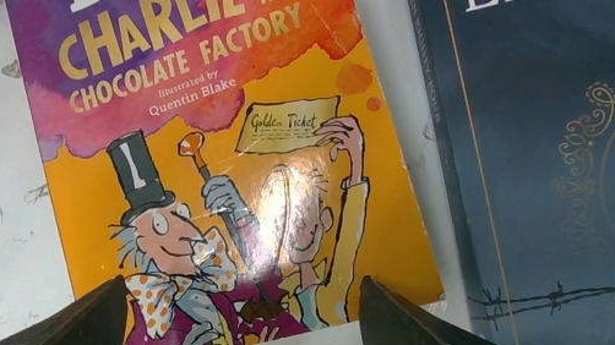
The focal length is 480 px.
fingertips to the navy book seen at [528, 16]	13cm
